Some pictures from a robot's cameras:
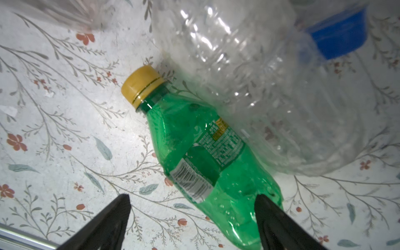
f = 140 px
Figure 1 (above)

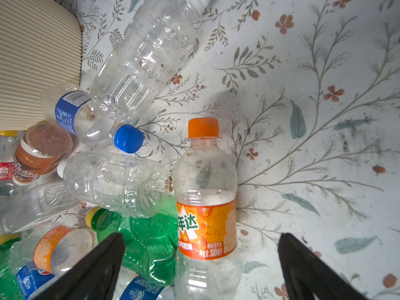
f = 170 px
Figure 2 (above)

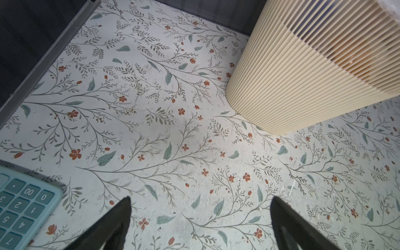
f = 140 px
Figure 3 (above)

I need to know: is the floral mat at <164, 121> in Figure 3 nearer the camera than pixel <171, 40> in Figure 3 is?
Yes
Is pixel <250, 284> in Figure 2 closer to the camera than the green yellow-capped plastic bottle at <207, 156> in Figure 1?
No
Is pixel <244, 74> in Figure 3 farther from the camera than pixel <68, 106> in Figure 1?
Yes
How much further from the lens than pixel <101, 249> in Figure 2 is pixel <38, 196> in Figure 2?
Approximately 15.9 cm
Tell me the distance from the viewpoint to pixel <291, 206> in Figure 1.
Approximately 16.1 cm
